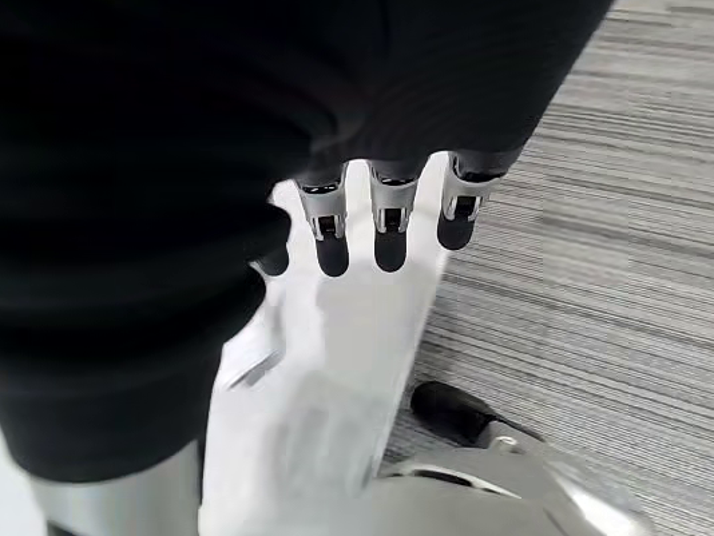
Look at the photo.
Quick one: depth of the spot at pixel column 568, row 314?
0.588 m

Relative to the camera, is the spot at pixel column 523, row 90 nearer than the spot at pixel column 681, row 394?
yes

For the spot at pixel column 673, row 8 and the spot at pixel column 194, row 445, whose distance to the camera is larger?
the spot at pixel column 673, row 8

For this photo, is the spot at pixel column 663, row 429 or the spot at pixel column 26, row 467 closer to the camera?
the spot at pixel column 26, row 467

